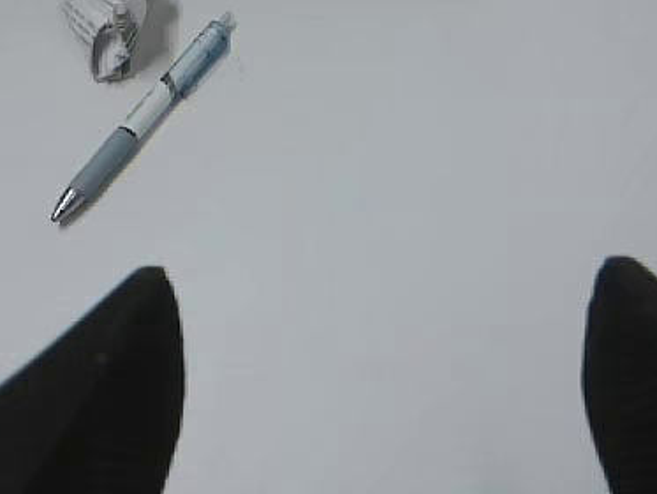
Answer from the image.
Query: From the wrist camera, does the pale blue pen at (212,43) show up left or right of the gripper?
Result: left
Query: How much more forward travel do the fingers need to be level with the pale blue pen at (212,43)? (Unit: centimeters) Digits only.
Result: 33.6
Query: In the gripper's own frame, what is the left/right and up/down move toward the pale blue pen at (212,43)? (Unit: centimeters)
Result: left 8.6 / down 6.2
